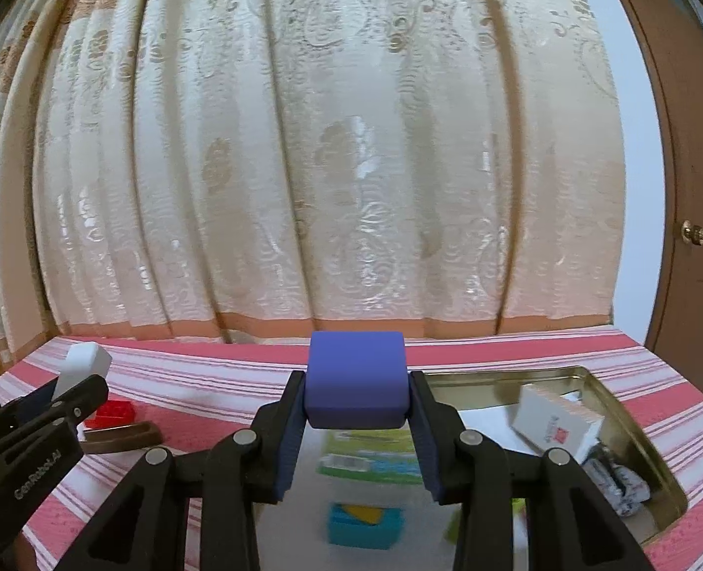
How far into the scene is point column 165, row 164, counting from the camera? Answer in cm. 34.3
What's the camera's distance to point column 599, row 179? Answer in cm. 32.7
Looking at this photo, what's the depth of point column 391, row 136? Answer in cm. 34.0
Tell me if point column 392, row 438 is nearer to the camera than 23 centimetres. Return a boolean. True
